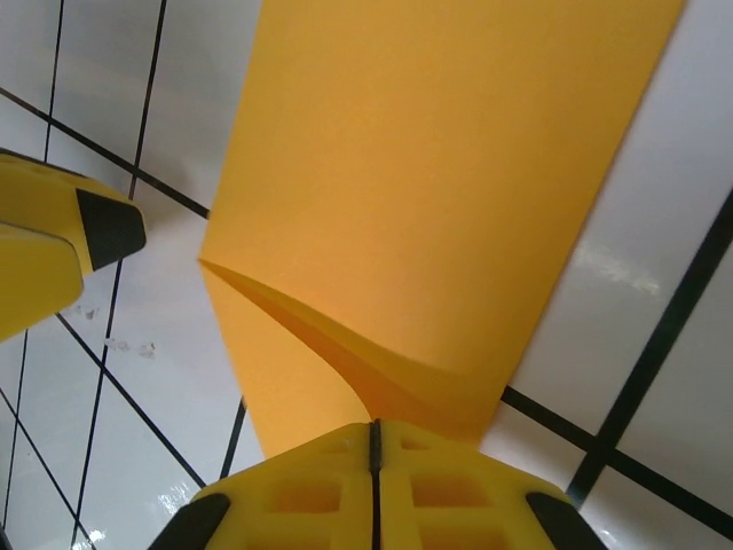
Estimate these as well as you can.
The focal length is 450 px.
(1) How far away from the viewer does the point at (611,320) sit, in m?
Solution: About 0.090 m.
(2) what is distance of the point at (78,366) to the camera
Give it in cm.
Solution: About 24.1 cm.
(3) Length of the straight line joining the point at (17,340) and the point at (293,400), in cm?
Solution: About 26.3 cm.
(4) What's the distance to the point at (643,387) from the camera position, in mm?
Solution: About 87 mm.
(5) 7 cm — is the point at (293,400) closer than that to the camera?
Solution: No.
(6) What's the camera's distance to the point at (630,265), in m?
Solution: About 0.087 m.
